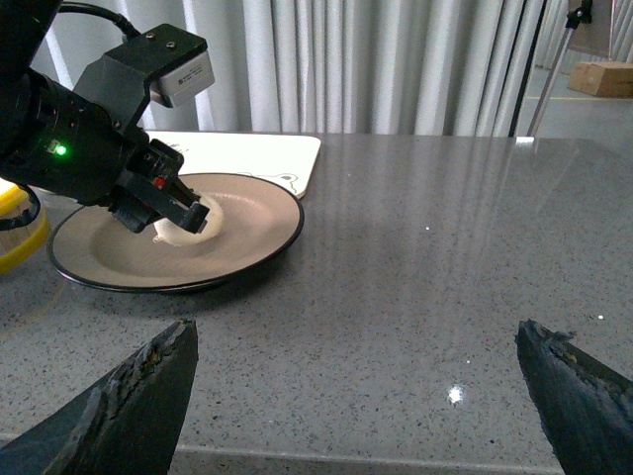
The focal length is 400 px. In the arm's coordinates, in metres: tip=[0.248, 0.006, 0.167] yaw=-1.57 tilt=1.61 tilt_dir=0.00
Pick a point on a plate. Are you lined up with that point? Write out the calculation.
Plate: at (93, 251)
Going straight down, the gripper lands: below the image
Gap right in the image: about -0.205 m
Gap up in the image: about 0.218 m
Image right, in the arm's axes = (cos(yaw), sin(yaw)) = (cos(-1.57), sin(-1.57)) = (0.001, -1.000)
Image up, in the arm's axes = (-sin(yaw), cos(yaw)) = (1.000, 0.001)
Move = gap right * image right + gap up * image up = -0.205 * (0.001, -1.000) + 0.218 * (1.000, 0.001) = (0.218, 0.205) m
Target = tip + move = (0.248, 0.006) + (0.218, 0.205) = (0.466, 0.211) m
Length of the move = sqrt(0.218^2 + 0.205^2) = 0.299 m
Lined up (within 0.02 m)? 0.299 >= 0.02, so no
